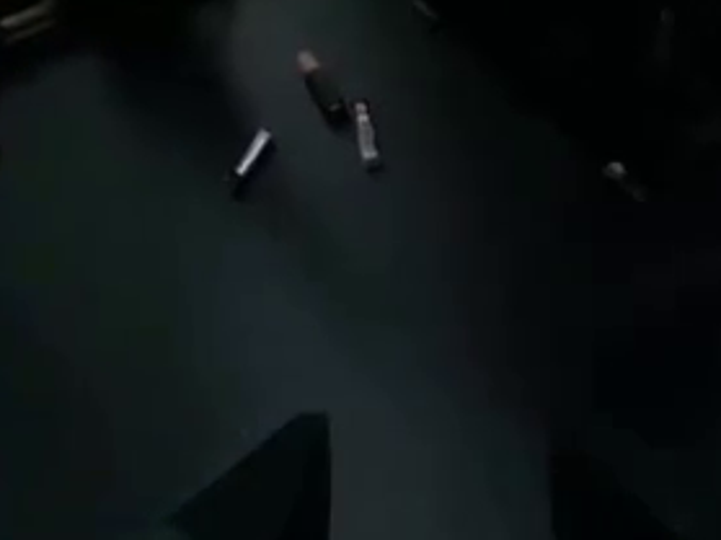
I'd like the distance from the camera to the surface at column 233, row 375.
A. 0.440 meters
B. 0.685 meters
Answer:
A.
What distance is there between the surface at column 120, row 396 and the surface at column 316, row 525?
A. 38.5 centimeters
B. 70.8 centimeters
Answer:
A.
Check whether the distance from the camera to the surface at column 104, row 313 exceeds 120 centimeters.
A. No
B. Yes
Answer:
A.
